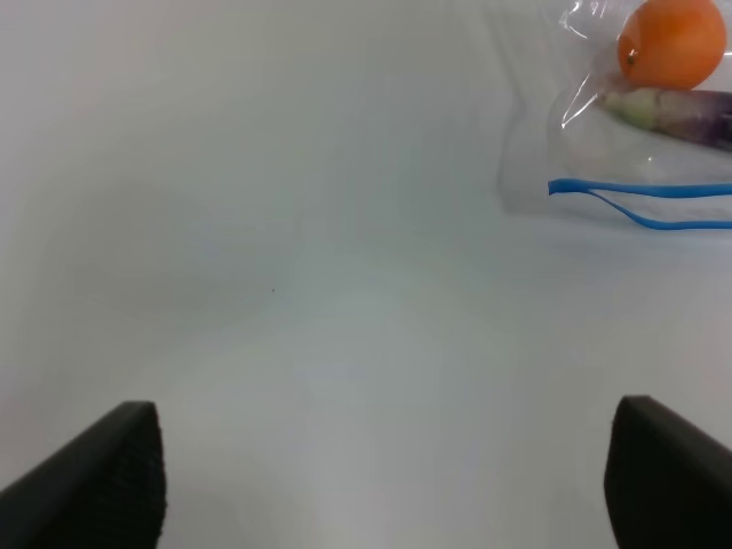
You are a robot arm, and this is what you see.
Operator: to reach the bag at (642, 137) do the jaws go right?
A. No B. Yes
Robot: B
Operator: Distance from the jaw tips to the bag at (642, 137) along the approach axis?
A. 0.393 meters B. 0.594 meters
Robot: A
